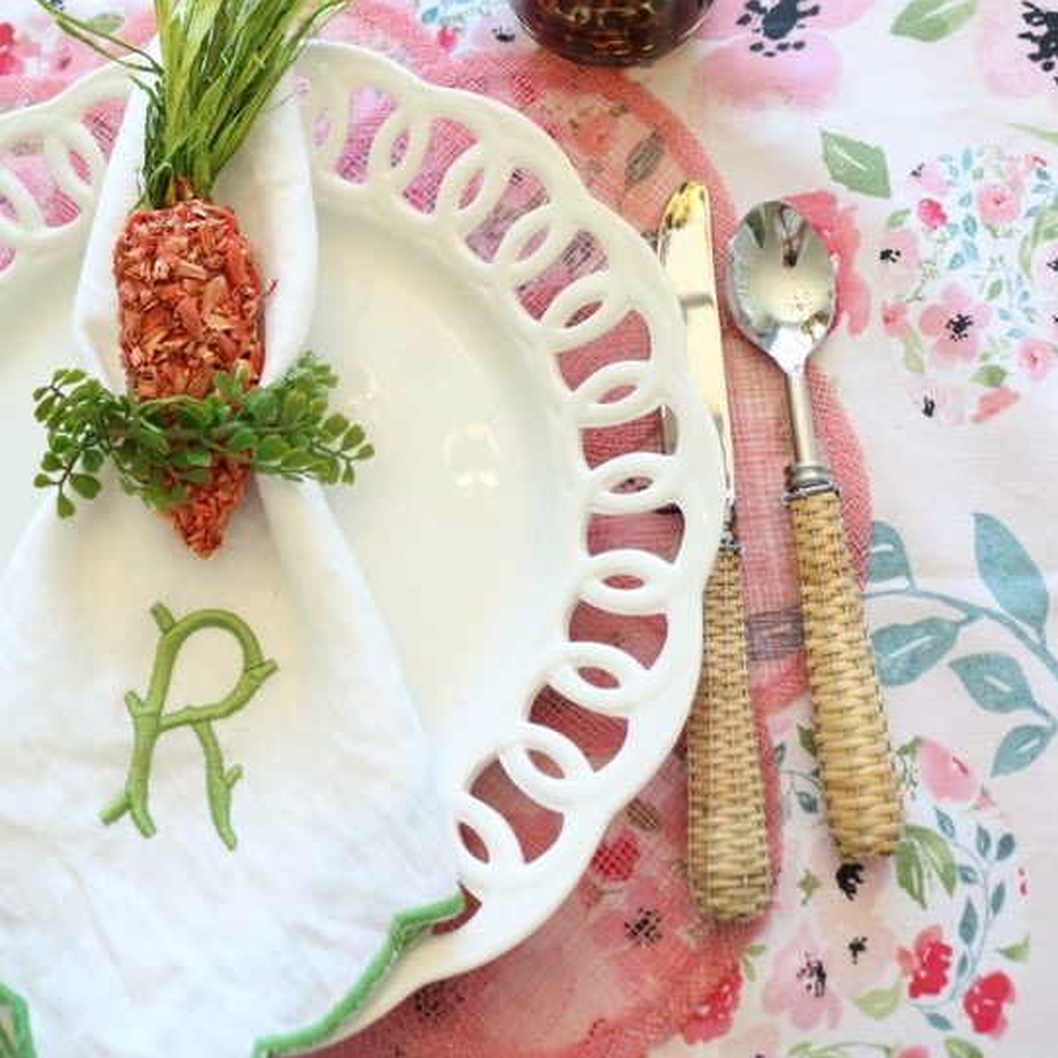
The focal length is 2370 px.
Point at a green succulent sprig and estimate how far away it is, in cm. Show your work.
Location: (190, 436)
Edge pixels: (45, 447), (358, 424)
Apparent size = √((358 - 45)² + (447 - 424)²) = 314 px
Real size ≈ 9.1 cm
Distance = focal length × real size / apparent size = 2370 × 9.1 / 314 = 68.7 cm
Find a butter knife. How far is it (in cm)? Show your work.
Location: (723, 621)
Edge pixels: (693, 182), (734, 920)
Apparent size = √((734 - 693)² + (920 - 182)²) = 739 px
Real size ≈ 21.3 cm
Distance = focal length × real size / apparent size = 2370 × 21.3 / 739 = 68.3 cm
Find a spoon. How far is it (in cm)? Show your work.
Location: (814, 502)
Edge pixels: (768, 203), (867, 859)
Apparent size = √((867 - 768)² + (859 - 203)²) = 663 px
Real size ≈ 19.8 cm
Distance = focal length × real size / apparent size = 2370 × 19.8 / 663 = 70.8 cm
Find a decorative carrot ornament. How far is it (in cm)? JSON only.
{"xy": [200, 266], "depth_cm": 70.2}
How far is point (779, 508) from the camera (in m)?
0.733
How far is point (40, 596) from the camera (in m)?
0.678
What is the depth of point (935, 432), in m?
0.752
